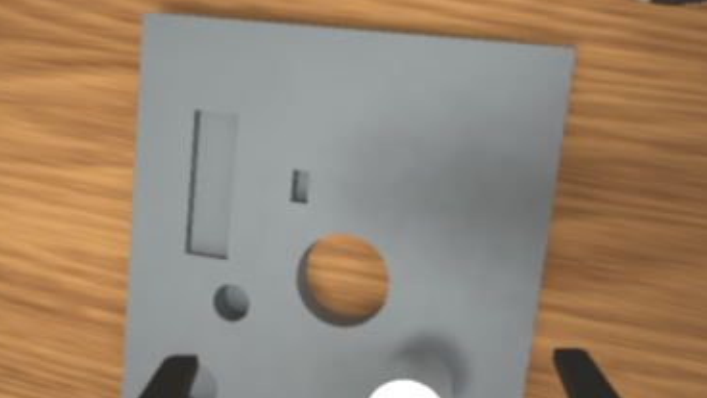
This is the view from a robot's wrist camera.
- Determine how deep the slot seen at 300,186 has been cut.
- Roughly 7 mm.
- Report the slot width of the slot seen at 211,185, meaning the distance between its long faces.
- Roughly 20 mm.
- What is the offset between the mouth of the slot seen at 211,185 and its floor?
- Roughly 5 mm.
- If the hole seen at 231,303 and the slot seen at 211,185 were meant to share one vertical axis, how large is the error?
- Roughly 52 mm.
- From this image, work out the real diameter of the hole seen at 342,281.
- Roughly 40 mm.
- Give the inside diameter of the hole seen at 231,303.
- Roughly 17 mm.
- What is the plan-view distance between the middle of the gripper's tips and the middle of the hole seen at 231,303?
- Roughly 85 mm.
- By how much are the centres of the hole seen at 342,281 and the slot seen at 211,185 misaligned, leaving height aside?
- Roughly 70 mm.
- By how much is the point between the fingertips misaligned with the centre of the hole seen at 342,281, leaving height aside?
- Roughly 33 mm.
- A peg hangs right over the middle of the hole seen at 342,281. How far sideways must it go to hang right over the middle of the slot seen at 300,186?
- Roughly 43 mm.
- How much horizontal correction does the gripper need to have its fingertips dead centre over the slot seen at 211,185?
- Roughly 95 mm.
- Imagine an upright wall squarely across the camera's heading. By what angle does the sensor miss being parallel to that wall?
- Roughly 76 degrees.
